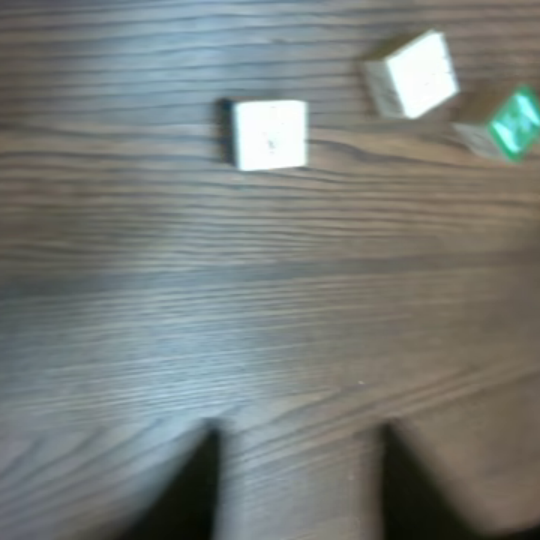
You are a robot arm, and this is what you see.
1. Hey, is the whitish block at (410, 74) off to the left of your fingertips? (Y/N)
N
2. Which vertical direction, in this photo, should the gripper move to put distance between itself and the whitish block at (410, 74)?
Down
